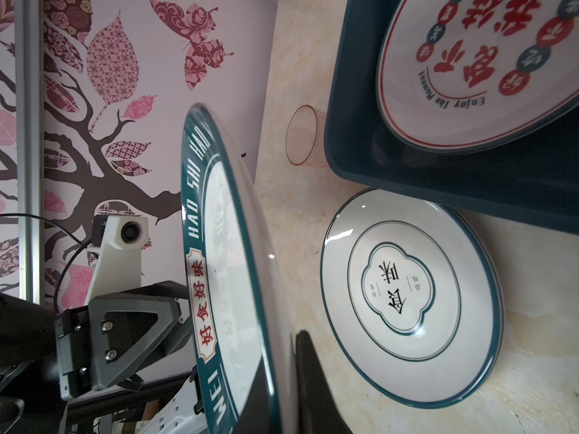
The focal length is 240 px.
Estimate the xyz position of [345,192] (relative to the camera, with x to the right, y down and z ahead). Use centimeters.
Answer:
(8.1, -3.4, 35.4)

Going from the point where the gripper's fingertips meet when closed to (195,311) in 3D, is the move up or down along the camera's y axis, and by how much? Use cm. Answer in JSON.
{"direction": "down", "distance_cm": 3.0}

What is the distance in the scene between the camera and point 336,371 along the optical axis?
36.0cm

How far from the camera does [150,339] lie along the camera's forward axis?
19.3cm

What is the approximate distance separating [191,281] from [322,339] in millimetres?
250

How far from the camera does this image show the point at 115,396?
629 millimetres

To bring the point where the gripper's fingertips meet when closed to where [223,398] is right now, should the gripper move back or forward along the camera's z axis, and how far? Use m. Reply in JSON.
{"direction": "forward", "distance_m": 0.080}

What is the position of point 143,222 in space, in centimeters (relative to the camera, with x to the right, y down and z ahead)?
(-15.7, 0.5, 26.4)

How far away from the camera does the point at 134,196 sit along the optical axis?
22.41 inches

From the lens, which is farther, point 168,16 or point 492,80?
point 168,16

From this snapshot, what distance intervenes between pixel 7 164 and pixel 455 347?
2.410ft

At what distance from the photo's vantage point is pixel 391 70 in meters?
0.255

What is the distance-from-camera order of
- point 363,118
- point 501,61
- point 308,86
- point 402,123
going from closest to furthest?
point 501,61 → point 402,123 → point 363,118 → point 308,86

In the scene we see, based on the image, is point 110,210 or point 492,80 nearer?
point 492,80

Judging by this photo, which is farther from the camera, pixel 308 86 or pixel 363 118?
pixel 308 86

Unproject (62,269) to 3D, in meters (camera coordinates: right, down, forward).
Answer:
(-0.495, 0.107, 0.534)

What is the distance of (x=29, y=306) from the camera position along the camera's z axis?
238mm

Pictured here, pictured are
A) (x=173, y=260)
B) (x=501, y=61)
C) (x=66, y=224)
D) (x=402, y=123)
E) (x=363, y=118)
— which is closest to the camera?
(x=501, y=61)

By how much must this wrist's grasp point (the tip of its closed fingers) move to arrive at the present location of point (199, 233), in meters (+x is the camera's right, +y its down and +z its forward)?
(-0.075, -0.034, 0.110)

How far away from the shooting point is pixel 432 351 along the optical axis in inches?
9.06

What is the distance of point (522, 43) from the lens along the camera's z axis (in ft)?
0.572

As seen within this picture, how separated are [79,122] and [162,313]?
1.679 feet

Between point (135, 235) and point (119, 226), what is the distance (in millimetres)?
20

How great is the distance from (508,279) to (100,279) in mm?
355

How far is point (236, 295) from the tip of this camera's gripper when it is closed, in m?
0.078

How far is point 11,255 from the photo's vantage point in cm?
48.3
